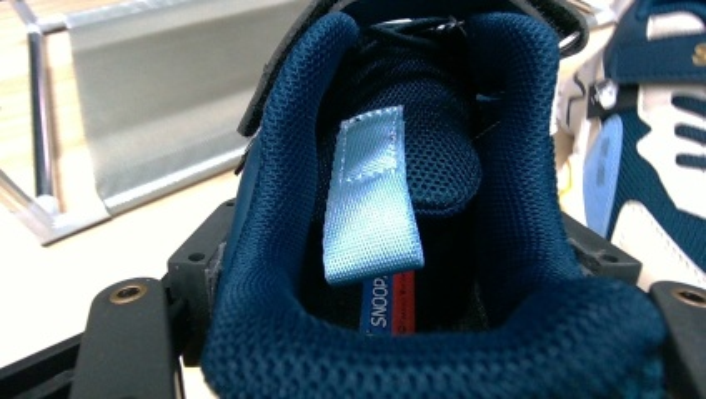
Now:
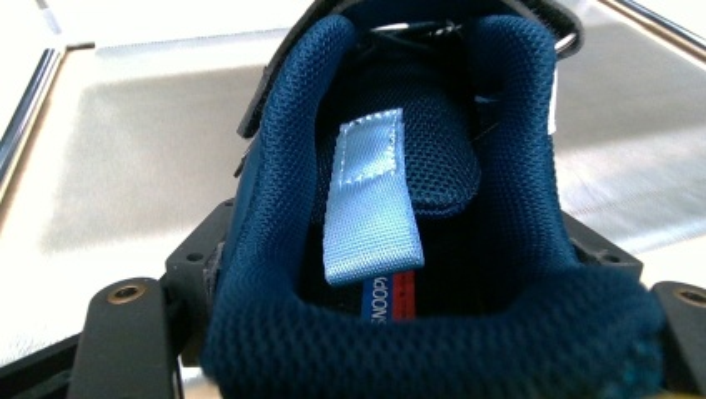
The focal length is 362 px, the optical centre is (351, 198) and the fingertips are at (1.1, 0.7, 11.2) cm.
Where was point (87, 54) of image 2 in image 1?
[61, 35]
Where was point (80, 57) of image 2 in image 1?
[58, 36]
